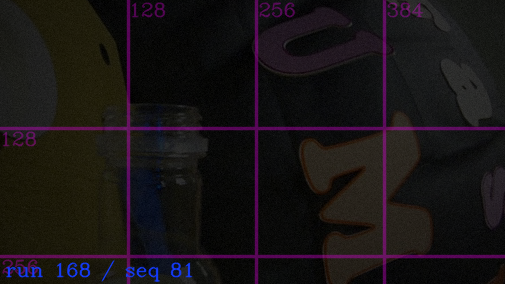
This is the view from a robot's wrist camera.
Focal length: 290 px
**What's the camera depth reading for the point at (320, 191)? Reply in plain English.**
Roughly 59.2 centimeters.

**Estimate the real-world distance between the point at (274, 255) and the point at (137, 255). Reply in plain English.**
Close to 51.7 centimeters.

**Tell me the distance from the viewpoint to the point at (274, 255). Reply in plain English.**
Roughly 54.6 centimeters.

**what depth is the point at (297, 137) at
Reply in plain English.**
The point at (297, 137) sits about 63.0 centimeters away.

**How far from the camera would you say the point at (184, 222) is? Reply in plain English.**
About 9.5 centimeters.

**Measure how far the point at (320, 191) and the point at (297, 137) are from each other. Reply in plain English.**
Just about 13.8 centimeters.

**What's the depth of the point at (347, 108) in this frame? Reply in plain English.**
Its depth is about 66.2 centimeters.

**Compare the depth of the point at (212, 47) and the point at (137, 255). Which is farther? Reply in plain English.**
The point at (212, 47) lies farther out.

